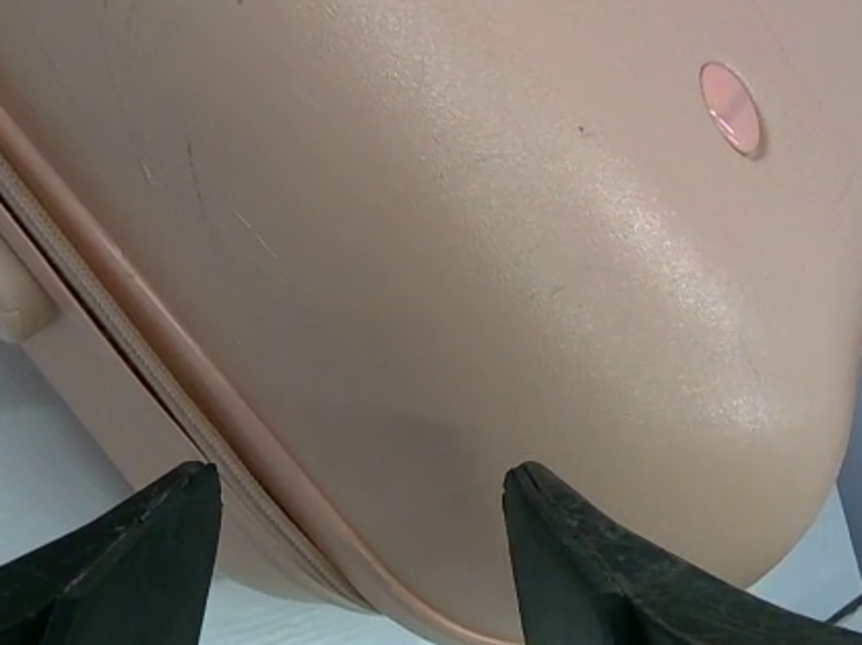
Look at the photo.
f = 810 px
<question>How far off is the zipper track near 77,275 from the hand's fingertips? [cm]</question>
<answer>7.5</answer>
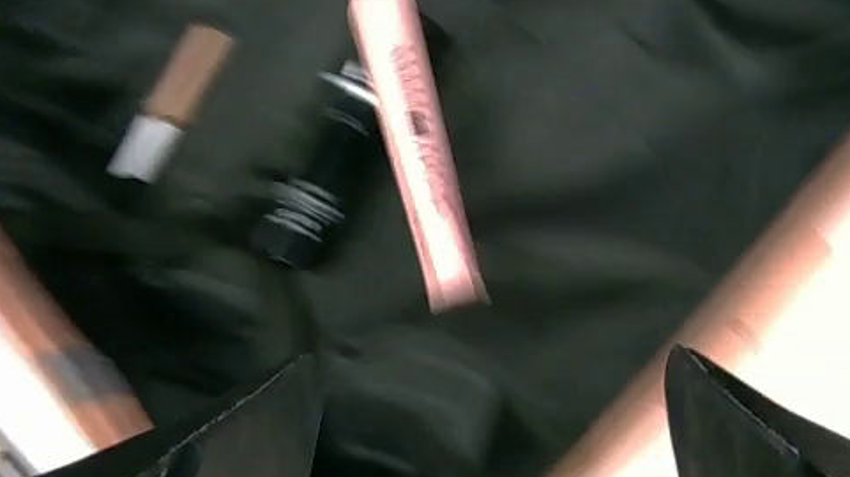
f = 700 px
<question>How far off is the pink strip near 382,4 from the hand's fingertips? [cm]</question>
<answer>17.2</answer>
